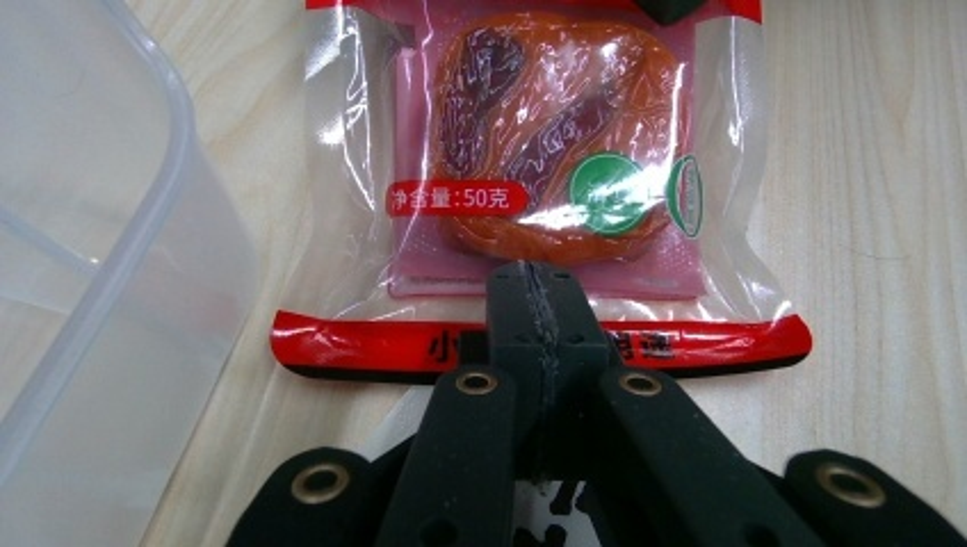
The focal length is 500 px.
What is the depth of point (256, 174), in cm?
13.1
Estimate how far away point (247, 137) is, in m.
0.136
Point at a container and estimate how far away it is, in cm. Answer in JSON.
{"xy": [128, 258], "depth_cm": 8.4}
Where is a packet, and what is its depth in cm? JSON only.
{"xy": [534, 131], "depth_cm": 10.1}
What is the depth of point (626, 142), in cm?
10.1
